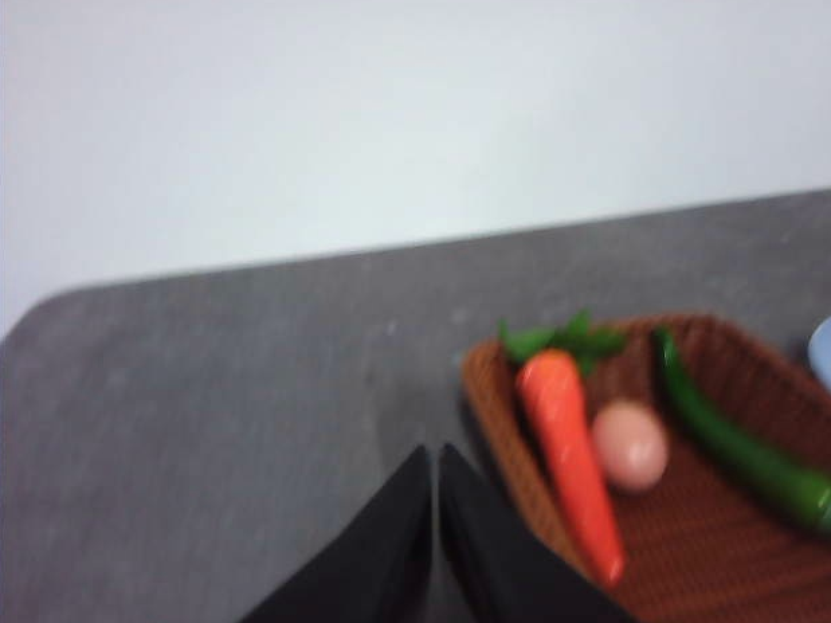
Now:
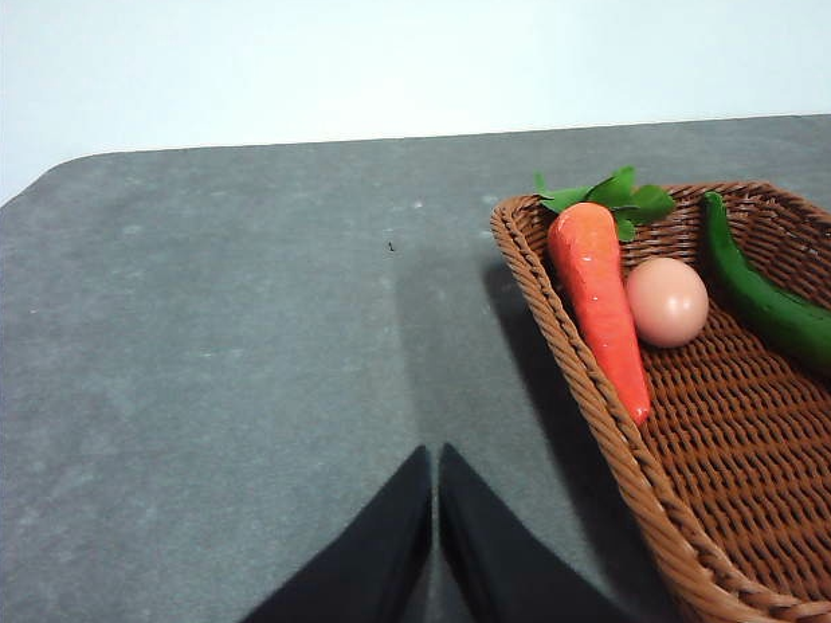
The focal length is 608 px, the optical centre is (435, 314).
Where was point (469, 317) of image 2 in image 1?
hidden
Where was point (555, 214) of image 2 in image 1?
[519, 364]
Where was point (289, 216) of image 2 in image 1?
[269, 350]
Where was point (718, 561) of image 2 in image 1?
out of view
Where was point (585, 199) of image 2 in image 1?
[547, 345]
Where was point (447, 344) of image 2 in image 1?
hidden
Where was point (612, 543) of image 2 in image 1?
out of view
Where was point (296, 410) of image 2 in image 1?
hidden
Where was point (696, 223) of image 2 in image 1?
[650, 358]
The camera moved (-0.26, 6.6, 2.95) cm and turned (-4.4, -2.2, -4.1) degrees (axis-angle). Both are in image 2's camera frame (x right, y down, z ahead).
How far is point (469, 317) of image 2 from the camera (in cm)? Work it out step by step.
Same point in image 1: hidden, so can't triangulate
Depth ≈ 39.3 cm
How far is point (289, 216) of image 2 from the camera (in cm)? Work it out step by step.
Same point in image 1: (269, 350)
Lens distortion: small
Without the rotation = (269, 350) rotated by (4.4, 2.2, 4.1) degrees = (294, 292)
Shift in y = 292 − 216 = 76 px
Pixels from centre = 292 − 314 = -22 px
Depth = (focal length × move down − pixels from centre × move ahead) ÷ shift = (608 × 6.6 − (-22) × 2.95) ÷ 76 = (4012.8 − (-64.9)) ÷ 76 = 4077.7 ÷ 76 = 53.7 cm
